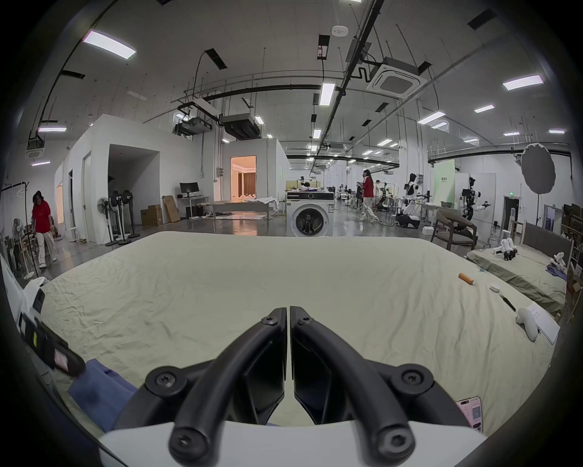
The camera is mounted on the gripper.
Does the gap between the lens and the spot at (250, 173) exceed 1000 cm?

no

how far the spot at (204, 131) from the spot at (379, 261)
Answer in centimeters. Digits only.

743.4

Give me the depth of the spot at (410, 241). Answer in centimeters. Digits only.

95.0

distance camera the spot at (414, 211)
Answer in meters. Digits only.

4.464

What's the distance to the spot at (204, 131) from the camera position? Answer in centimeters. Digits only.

551.2

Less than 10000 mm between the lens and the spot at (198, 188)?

yes

